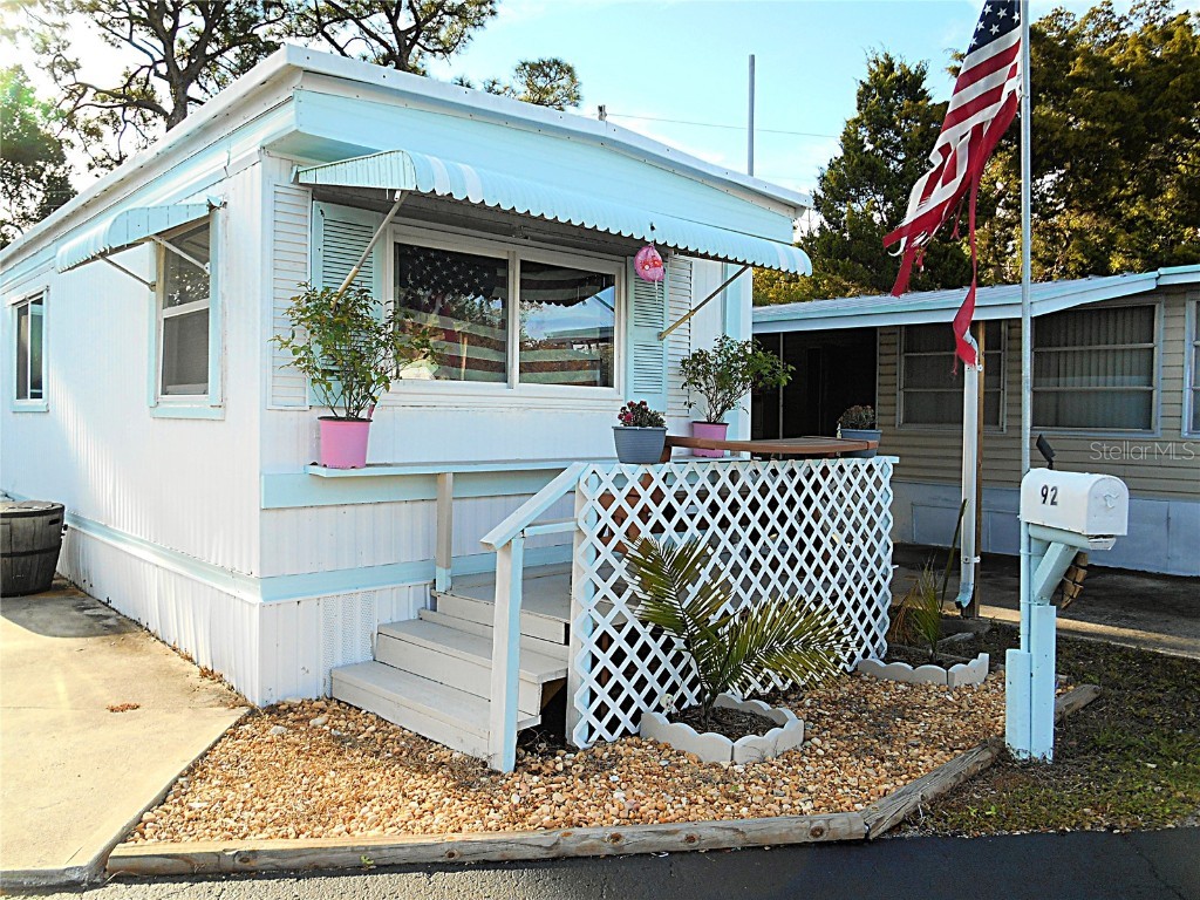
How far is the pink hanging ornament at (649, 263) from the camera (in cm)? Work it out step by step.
Endpoints: (649, 242), (649, 283)
True size ≈ 19.4 cm
Apparent size = 283 - 242 = 41 px
Focal length ≈ 900 px
Distance from the camera = focal length × true size / apparent size = 900 × 19.4 / 41 = 425.9 cm
